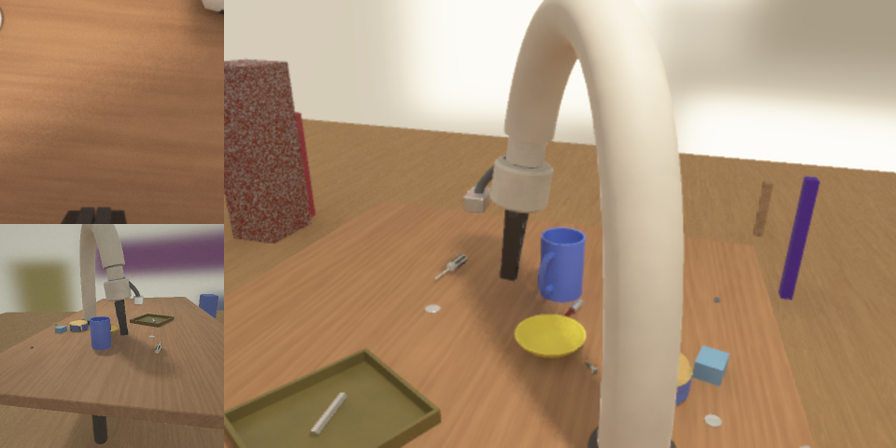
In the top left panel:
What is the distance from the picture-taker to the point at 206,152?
136 millimetres

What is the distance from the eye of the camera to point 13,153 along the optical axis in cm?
13.9

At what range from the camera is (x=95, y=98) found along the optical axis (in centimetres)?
13.8

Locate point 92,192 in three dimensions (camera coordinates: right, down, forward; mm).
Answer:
(-10, 43, 138)

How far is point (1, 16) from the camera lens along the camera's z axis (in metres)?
0.139

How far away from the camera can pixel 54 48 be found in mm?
139

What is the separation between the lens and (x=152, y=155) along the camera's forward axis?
0.449ft

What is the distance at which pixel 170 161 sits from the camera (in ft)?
0.448

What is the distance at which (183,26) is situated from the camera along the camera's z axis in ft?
0.451

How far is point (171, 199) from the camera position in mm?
136

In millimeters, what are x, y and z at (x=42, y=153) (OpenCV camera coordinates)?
(-37, 22, 139)

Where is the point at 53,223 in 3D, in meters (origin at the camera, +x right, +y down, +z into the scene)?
(-0.031, 0.059, 0.138)
